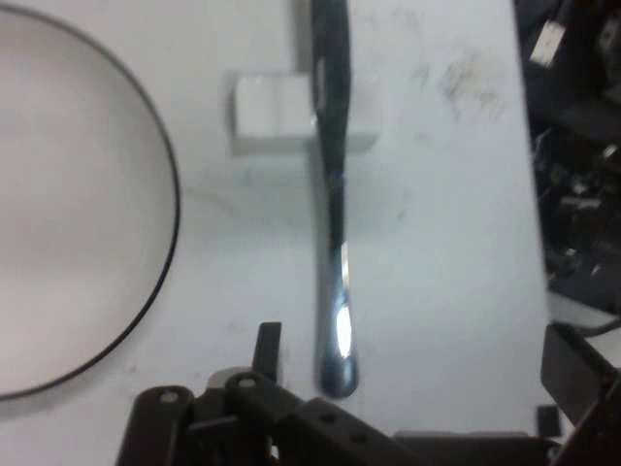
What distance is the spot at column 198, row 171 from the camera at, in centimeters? 28.8 centimeters.
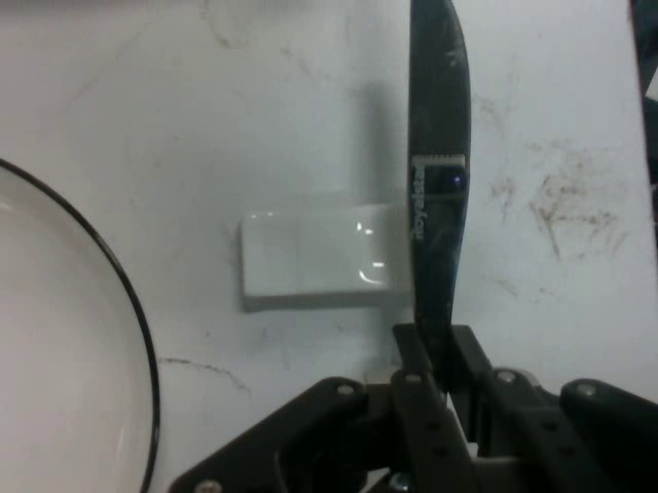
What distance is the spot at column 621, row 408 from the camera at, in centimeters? 12.5 centimeters.
